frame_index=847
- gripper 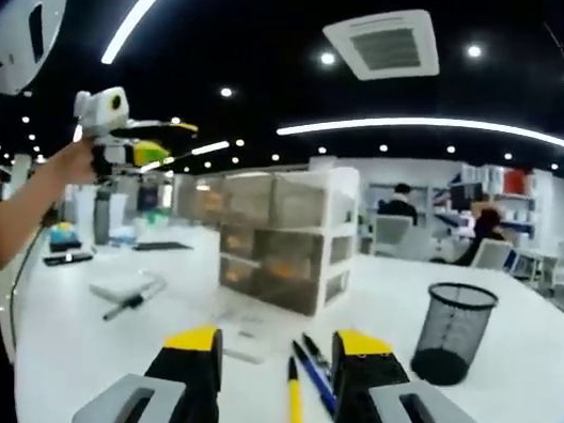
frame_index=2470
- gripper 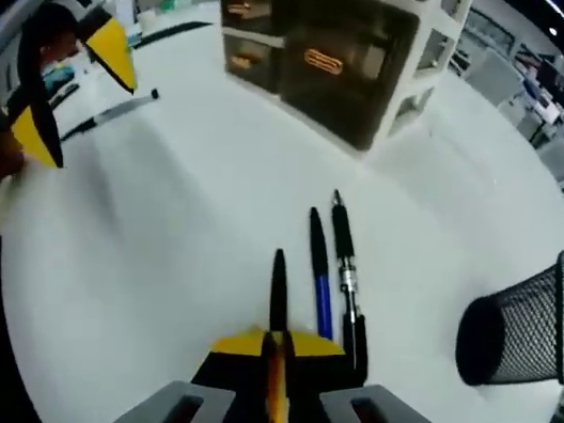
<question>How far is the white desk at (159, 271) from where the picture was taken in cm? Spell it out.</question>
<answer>thirteen centimetres</answer>
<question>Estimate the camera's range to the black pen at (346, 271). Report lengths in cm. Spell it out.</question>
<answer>thirteen centimetres</answer>
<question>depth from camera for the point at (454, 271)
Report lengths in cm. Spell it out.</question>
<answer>fourteen centimetres</answer>
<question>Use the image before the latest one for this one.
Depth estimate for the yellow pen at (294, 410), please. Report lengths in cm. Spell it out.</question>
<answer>thirteen centimetres</answer>
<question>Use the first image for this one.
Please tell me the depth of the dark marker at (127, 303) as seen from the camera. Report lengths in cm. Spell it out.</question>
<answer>twenty-eight centimetres</answer>
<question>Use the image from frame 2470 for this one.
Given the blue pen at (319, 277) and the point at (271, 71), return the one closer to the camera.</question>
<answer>the blue pen at (319, 277)</answer>
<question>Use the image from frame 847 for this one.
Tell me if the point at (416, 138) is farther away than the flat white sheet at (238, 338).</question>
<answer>yes</answer>
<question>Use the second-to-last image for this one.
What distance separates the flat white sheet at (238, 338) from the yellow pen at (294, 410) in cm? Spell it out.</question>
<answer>thirteen centimetres</answer>
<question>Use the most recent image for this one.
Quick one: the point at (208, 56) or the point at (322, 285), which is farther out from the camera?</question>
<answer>the point at (208, 56)</answer>
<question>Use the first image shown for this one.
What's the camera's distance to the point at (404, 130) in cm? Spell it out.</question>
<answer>four hundred centimetres</answer>
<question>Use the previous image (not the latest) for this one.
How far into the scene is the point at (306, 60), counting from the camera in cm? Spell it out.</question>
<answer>two hundred thirty centimetres</answer>
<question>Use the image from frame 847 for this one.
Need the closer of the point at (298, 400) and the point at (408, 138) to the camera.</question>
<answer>the point at (298, 400)</answer>
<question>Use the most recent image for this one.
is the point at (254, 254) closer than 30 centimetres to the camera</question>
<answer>yes</answer>
